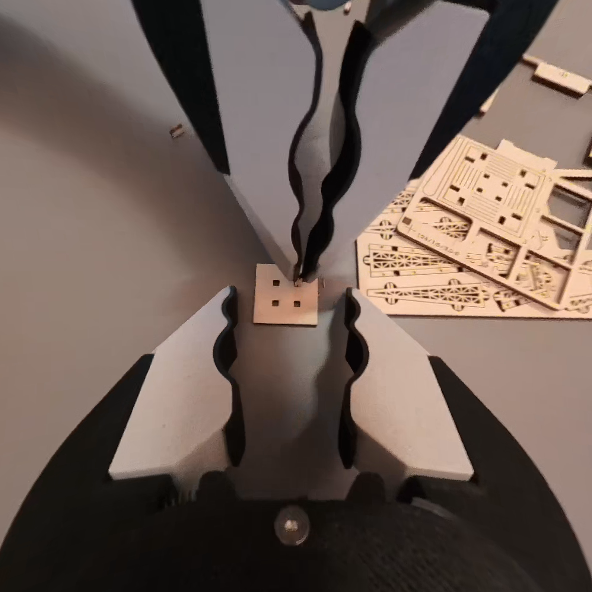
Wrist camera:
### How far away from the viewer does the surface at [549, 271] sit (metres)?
0.161 m

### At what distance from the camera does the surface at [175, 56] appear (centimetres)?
7.3 cm

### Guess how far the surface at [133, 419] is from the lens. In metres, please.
0.069 m

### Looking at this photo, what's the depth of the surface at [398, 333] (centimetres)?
10.0 cm

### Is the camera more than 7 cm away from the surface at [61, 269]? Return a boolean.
True

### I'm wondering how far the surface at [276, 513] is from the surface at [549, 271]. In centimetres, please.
18.3 cm

